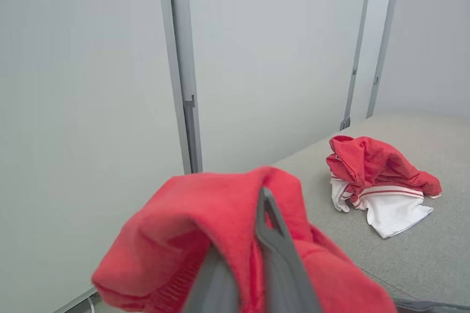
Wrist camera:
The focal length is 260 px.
Q1. For a two-finger grasp, how wide is the clothing at (378, 179)?
A. 6 centimetres
B. 12 centimetres
C. 3 centimetres
A1. B

Q2. Tell me how long the clothing at (378, 179) is, end to end.
A. 36 centimetres
B. 20 centimetres
A2. B

Q3. Say which is nearer to the lens: the clothing at (378, 179) or the grey seat.
A. the clothing
B. the grey seat
A3. B

